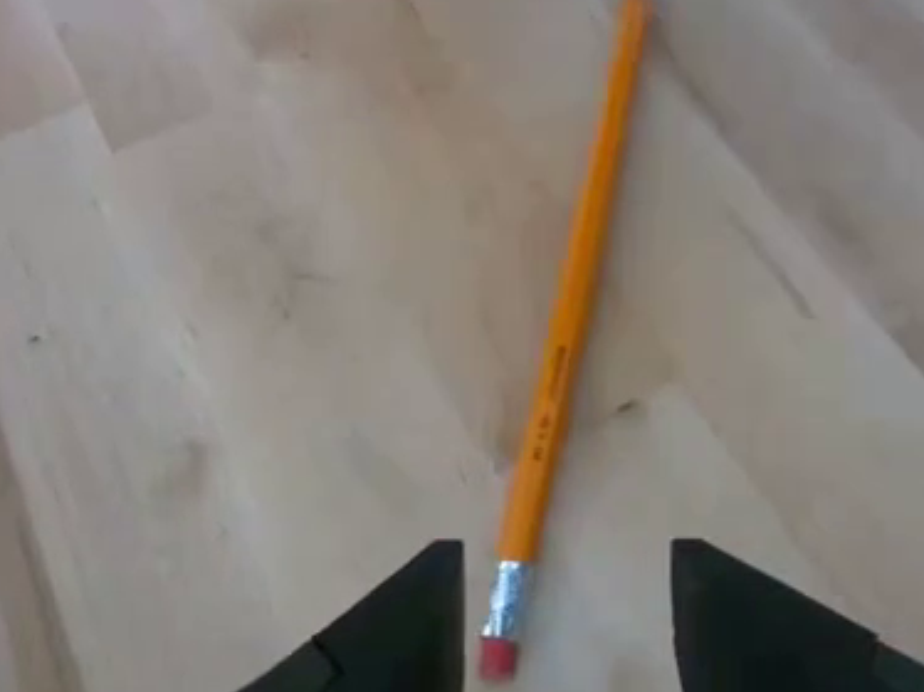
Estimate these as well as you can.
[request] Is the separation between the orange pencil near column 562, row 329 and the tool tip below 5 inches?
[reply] yes
